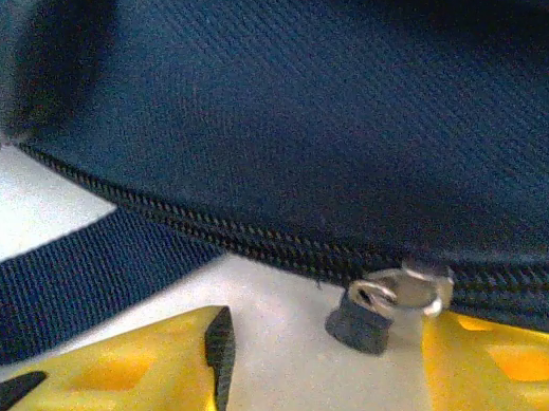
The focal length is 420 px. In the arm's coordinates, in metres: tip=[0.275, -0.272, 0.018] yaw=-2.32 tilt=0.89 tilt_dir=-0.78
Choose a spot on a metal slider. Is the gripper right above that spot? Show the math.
Metal slider: pixel (415, 288)
Going straight down, the gripper lands at: (326, 326)
Error right in the image ≈ 0.016 m
Error up in the image ≈ 0.005 m
Image right, in the arm's axes = (cos(yaw), sin(yaw)) = (cos(-2.32), sin(-2.32)) = (-0.681, -0.732)
Image up, in the arm's axes = (-sin(yaw), cos(yaw)) = (0.732, -0.681)
Move = error right × image right + error up × image up = 0.016 × (-0.681, -0.732) + 0.005 × (0.732, -0.681) = (-0.007, -0.015) m
Goal = tip + move = (0.275, -0.272) + (-0.007, -0.015) = (0.268, -0.287) m
Length of the move = √((-0.007)² + (-0.015)²) = 0.017 m
Lined up (within 0.02 m)? 0.017 < 0.02, so yes
